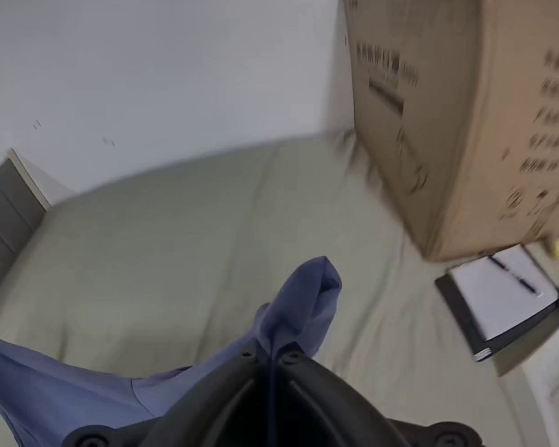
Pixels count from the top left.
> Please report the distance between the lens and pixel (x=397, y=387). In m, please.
Approx. 0.288 metres
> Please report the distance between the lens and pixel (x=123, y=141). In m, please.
Approx. 0.850 metres
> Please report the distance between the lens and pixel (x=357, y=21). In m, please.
Approx. 0.530 metres
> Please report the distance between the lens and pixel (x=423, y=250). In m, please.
Approx. 0.439 metres
